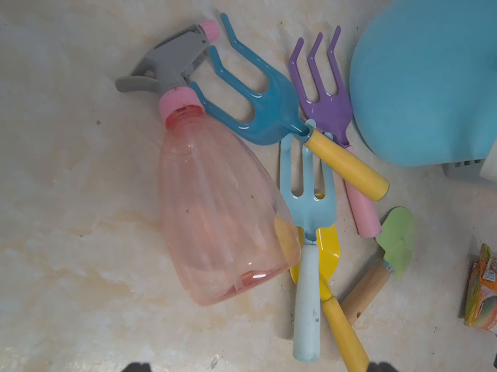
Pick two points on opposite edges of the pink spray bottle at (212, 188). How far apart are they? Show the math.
Actual size ≈ 17.2 cm
Edge pixels: (157, 45), (250, 287)
Size in the image = sqrt((250 - 157)^2 + (287 - 45)^2) = 259 px
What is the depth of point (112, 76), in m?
0.19
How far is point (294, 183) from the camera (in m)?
0.27
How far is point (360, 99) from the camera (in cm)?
28.2
